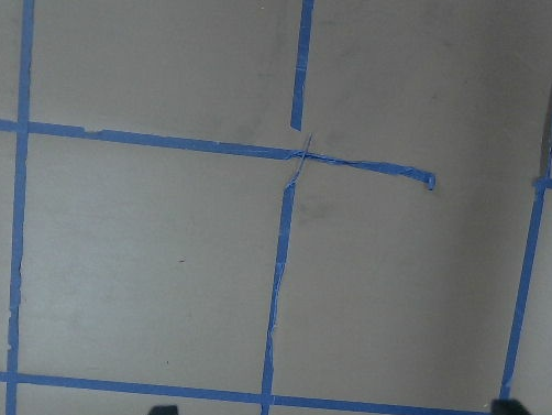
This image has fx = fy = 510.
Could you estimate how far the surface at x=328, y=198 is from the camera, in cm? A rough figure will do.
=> 48
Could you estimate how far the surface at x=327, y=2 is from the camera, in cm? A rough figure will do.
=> 46
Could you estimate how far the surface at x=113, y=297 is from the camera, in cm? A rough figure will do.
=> 49
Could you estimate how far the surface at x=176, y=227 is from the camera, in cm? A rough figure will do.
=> 48
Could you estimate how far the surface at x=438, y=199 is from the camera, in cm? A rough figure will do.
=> 48
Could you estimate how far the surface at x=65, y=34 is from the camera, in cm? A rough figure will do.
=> 46
